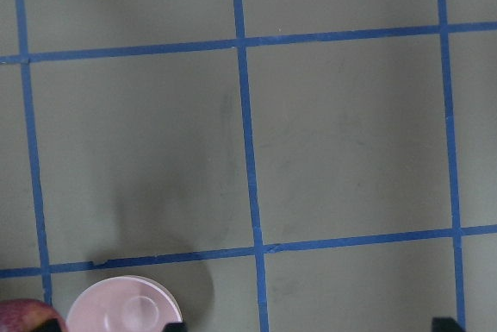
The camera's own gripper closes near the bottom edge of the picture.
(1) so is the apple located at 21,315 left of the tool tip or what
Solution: yes
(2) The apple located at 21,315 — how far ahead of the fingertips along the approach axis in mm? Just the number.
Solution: 166
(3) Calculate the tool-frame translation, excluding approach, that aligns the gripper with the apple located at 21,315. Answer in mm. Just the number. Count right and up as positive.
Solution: (-228, -70)
